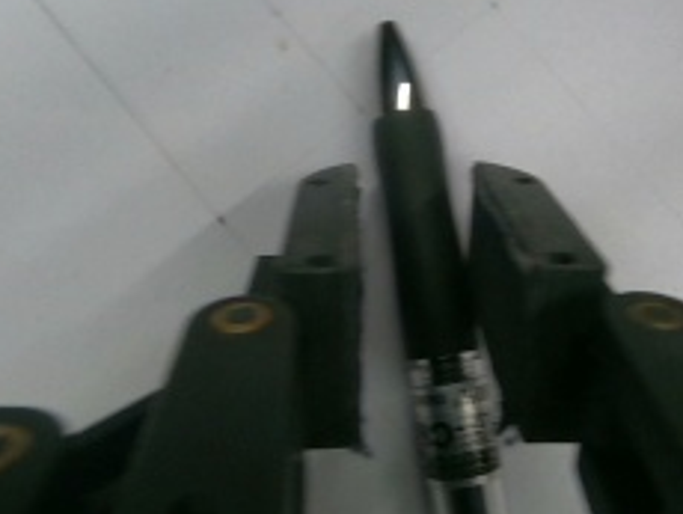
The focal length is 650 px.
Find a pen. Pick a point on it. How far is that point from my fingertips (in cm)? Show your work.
Where the fingertips would meet: pixel (409, 234), depth ≈ 10.8 cm
Pen: pixel (452, 387), depth ≈ 9.7 cm
Ahead = object depth − fingertip depth = 9.7 − 10.8 = -1.1 cm
Right of the fingertips ≈ 0.6 cm
Down from the fingertips ≈ 2.3 cm
Total distance = √(ahead² + right² + down²) = √((-1.1)² + 0.6² + 2.3²) = 2.6 cm
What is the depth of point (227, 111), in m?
0.109
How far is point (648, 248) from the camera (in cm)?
10.9
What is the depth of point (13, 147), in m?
0.108
